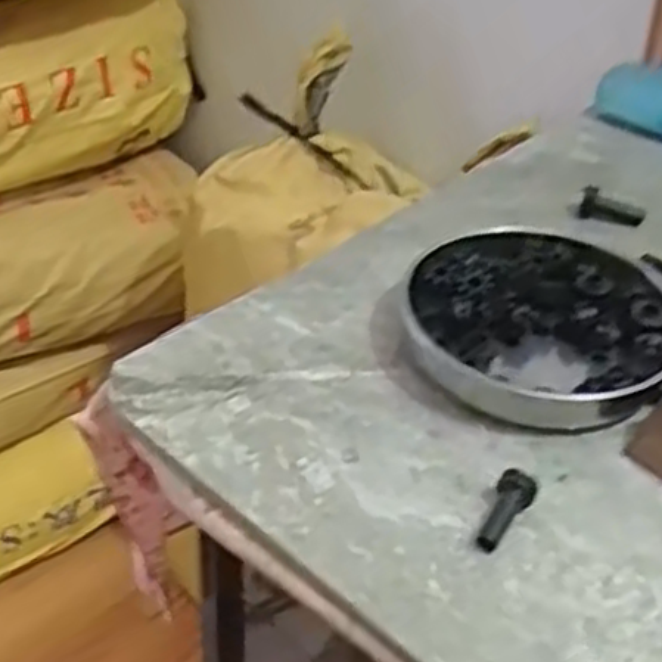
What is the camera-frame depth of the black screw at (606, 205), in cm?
60.6
